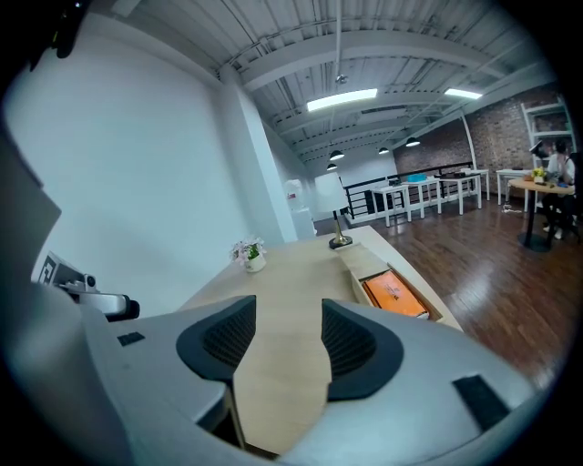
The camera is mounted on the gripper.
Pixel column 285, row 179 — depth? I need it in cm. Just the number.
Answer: 311.0
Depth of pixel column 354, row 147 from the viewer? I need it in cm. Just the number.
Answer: 470.0
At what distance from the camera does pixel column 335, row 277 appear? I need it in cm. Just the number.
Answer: 48.9
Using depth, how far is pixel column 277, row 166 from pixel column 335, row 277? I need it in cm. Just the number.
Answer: 277.7
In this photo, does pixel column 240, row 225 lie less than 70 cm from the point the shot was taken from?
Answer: No.
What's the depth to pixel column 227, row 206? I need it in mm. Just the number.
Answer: 1083
